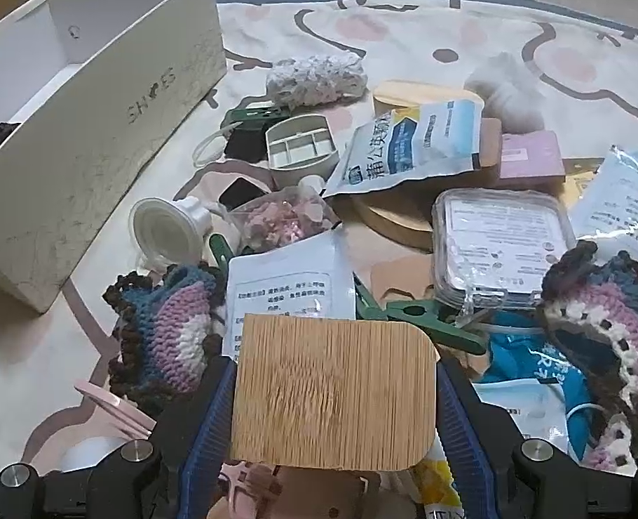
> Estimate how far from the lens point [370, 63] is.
374mm
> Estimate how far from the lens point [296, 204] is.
240mm
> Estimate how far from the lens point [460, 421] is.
88mm
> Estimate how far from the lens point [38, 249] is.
243mm
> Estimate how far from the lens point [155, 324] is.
196mm
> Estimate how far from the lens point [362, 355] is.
113mm
